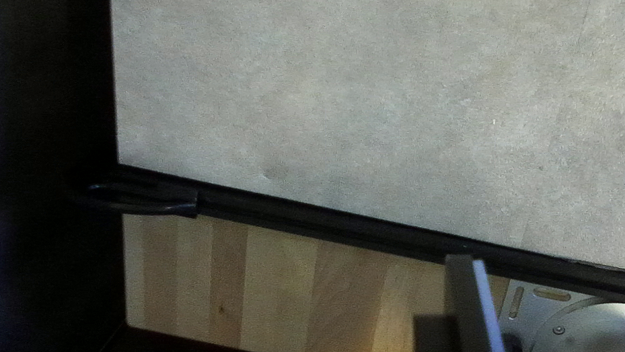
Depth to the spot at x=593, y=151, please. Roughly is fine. 463 mm
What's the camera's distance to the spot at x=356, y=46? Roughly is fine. 474 mm
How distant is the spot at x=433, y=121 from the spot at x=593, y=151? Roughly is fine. 110 mm
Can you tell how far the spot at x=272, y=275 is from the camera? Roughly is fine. 573 mm
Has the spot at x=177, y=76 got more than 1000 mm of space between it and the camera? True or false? false
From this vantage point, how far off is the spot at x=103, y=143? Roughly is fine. 574 mm
